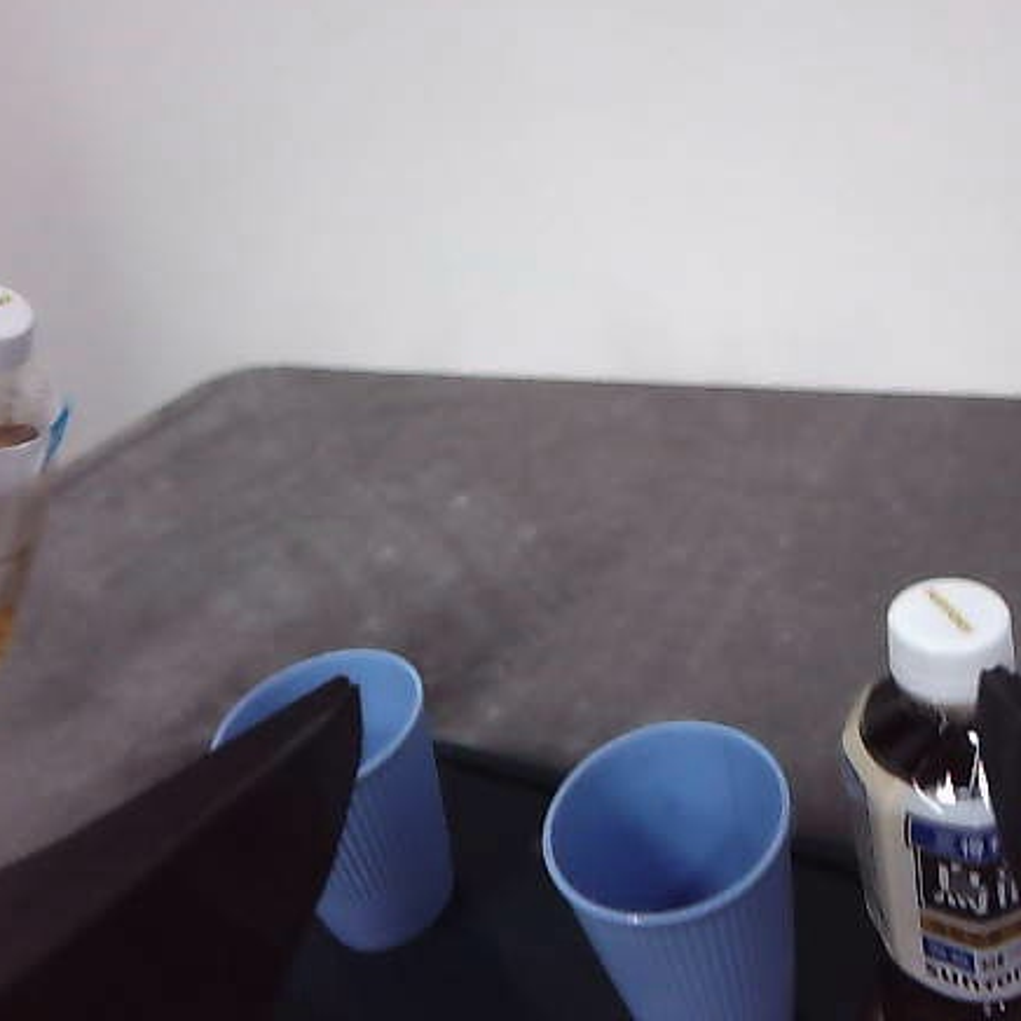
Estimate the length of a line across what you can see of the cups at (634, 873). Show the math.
Real size ~ 7.6 cm
Edge pixels: (549, 876), (790, 869)
Size in pixels = sqrt((790 - 549)**2 + (876 - 869)**2) = 241 px
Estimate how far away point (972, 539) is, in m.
0.625
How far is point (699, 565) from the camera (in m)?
0.650
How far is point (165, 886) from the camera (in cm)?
8.3
